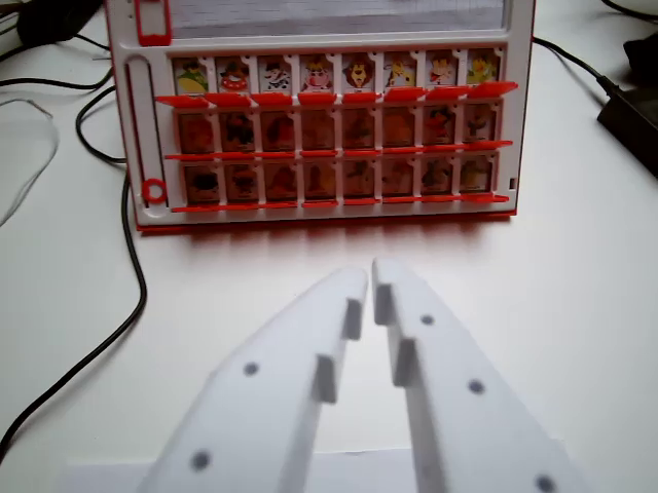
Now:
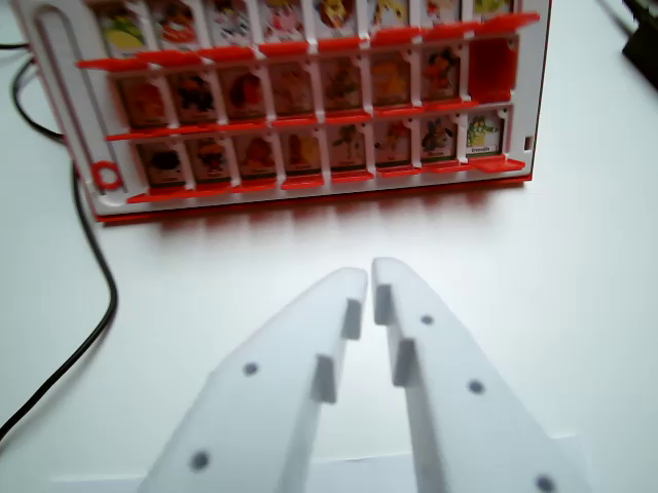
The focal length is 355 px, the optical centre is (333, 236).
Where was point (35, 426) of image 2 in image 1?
[58, 406]
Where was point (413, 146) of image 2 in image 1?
[415, 180]
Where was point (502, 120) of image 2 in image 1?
[490, 164]
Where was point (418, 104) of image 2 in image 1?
[420, 147]
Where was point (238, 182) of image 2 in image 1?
[263, 202]
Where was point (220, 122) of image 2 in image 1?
[256, 152]
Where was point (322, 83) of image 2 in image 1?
[342, 127]
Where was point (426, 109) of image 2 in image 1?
[426, 151]
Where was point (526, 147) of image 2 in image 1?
[511, 186]
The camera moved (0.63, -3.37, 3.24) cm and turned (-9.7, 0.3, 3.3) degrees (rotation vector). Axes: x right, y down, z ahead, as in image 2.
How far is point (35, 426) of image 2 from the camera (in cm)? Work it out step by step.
In image 1: (58, 406)
Lens distortion: small
Corrected for the turn = (58, 406) rotated by (9.7, -0.3, -3.3) degrees = (81, 352)
Parallax in y = 352 − 426 = -74 px
Pixels from centre = 352 − 236 = 116 px
Depth = (focal length × move down − pixels from centre × move ahead) / parallax = (355 × (-3.37) − 116 × 3.24) / (-74) = (-1196.35 − 375.84) / (-74) = -1572.19 / (-74) = 21.2 cm
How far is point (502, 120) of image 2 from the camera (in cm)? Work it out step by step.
In image 1: (490, 164)
Lens distortion: small
Corrected for the turn = (490, 164) rotated by (9.7, -0.3, -3.3) degrees = (490, 89)
Parallax in y = 89 − 120 = -31 px
Pixels from centre = 89 − 236 = -147 px
Depth = (focal length × move down − pixels from centre × move ahead) / parallax = (355 × (-3.37) − (-147) × 3.24) / (-31) = (-1196.35 − (-476.28)) / (-31) = -720.07 / (-31) = 23.2 cm
